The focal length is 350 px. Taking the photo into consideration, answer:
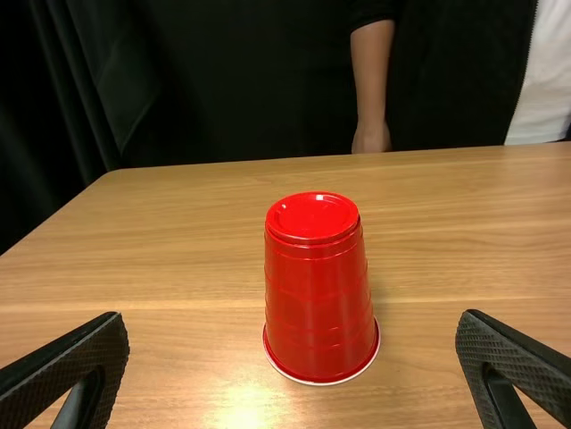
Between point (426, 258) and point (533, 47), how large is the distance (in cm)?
43.0

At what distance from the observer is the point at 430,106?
59.2 centimetres

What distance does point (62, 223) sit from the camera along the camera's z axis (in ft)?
1.612

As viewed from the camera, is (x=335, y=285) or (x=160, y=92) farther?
(x=160, y=92)

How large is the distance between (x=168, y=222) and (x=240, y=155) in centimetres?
28.9

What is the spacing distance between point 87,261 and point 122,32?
1.394 feet

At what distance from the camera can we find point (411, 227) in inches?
15.92

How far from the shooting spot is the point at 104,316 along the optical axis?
0.077m

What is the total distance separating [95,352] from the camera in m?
0.068

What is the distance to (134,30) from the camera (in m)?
0.608

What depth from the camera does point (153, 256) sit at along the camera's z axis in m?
0.401

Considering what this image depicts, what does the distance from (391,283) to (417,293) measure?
25 millimetres

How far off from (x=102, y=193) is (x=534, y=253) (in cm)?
59.9

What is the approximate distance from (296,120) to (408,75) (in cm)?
21.5

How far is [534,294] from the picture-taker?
0.298 meters

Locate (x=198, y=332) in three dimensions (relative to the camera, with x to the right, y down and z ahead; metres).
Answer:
(-0.077, 0.103, 0.298)

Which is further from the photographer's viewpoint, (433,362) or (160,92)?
(160,92)

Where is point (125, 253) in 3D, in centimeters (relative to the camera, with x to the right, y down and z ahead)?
(-19.3, 4.8, 41.2)

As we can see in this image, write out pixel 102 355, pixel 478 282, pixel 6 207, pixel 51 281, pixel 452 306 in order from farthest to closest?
1. pixel 6 207
2. pixel 51 281
3. pixel 478 282
4. pixel 452 306
5. pixel 102 355

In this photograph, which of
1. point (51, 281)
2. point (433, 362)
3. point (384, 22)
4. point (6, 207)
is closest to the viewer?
point (433, 362)

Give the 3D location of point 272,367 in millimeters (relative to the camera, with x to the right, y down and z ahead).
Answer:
(-12, 117, 262)

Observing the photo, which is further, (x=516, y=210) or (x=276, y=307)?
(x=516, y=210)

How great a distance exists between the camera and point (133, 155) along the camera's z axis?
0.713 meters
